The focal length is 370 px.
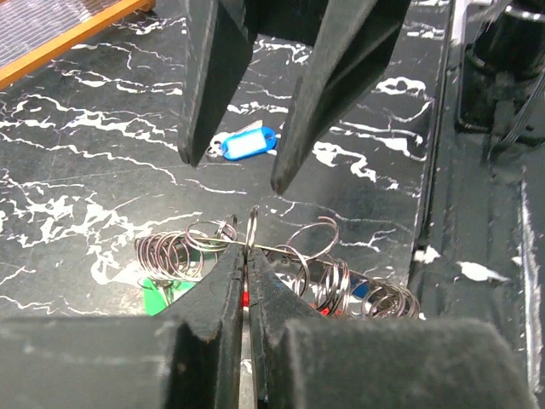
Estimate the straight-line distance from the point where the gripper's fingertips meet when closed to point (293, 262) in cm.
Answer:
10.7

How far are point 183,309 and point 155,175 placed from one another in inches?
9.75

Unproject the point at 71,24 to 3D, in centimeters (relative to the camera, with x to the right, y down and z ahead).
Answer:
(-24.8, -22.3, 44.0)

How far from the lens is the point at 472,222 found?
0.278m

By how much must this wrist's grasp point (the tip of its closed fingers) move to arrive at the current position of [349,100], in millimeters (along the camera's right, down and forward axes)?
(42, -61, 4)

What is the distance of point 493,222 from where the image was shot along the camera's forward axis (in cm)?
27.7

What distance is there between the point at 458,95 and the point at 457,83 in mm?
23

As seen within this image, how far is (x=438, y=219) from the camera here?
28.0cm

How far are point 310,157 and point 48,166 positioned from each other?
0.766 ft

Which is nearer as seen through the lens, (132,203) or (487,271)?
(487,271)

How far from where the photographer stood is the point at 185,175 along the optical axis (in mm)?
307

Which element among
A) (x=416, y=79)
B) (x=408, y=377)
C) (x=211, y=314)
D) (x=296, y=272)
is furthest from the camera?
(x=416, y=79)

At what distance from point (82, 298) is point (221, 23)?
0.695 feet

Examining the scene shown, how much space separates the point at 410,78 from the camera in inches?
14.39

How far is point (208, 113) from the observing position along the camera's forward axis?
0.136 meters

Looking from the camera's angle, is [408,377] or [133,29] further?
[133,29]

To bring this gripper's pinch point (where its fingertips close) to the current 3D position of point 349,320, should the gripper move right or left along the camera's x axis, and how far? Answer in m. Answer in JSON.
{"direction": "right", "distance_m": 0.018}

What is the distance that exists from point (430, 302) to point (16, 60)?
44.9cm

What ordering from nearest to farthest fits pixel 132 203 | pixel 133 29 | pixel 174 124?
pixel 132 203 → pixel 174 124 → pixel 133 29

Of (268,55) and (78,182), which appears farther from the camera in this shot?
(268,55)

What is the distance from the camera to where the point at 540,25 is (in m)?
0.305

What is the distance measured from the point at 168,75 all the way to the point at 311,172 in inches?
7.71

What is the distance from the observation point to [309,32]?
165 mm

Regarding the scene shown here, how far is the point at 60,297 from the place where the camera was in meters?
0.250

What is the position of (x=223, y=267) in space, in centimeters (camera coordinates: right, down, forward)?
(-1.5, 1.9, 11.2)

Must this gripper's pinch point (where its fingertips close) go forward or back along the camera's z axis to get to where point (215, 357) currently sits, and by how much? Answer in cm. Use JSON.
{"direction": "back", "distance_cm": 10.2}

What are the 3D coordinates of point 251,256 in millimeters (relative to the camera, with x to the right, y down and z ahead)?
(-8, 18, 132)
